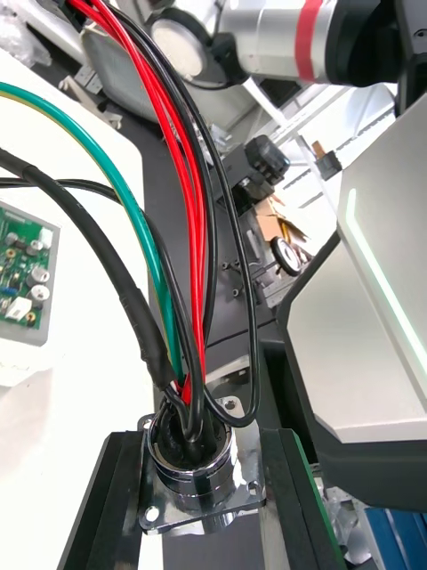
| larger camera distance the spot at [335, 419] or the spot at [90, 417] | The spot at [90, 417] |
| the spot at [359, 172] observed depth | 0.249 m |
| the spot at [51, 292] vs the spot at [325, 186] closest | The spot at [51, 292] |
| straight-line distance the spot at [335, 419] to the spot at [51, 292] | 0.304 m |
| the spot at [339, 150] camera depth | 3.508 m |
